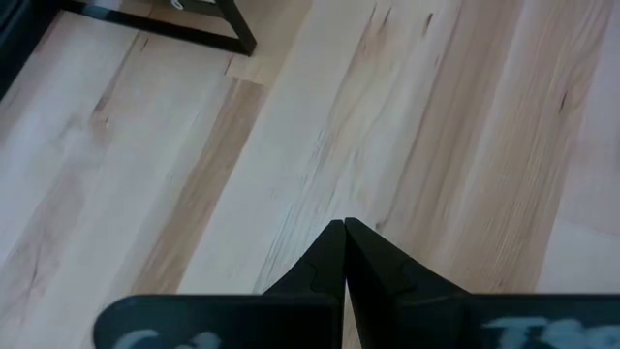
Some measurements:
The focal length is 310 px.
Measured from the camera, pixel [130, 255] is 199 mm away.
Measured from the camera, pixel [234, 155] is 202 mm away.
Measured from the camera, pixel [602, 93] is 165 mm away.
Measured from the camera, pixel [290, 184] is 189 mm away.
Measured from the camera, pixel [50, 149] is 237 mm away.
